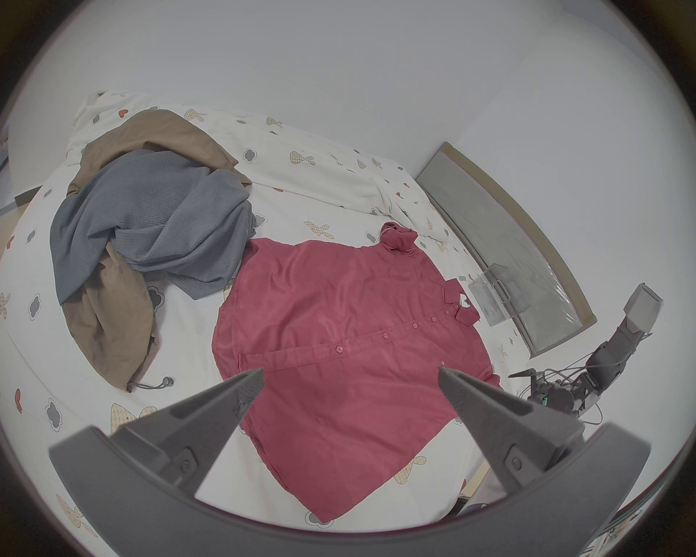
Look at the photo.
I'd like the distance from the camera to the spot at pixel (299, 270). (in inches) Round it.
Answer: Approx. 14 inches.
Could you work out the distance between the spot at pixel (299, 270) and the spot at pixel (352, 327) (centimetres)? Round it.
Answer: Approx. 15 centimetres.
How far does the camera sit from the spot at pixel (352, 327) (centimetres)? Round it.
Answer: Approx. 34 centimetres.
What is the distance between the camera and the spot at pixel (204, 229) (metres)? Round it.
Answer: Approx. 0.21 metres.
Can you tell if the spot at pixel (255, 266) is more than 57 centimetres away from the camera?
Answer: No.
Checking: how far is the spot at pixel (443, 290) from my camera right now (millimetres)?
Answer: Approx. 576 millimetres.
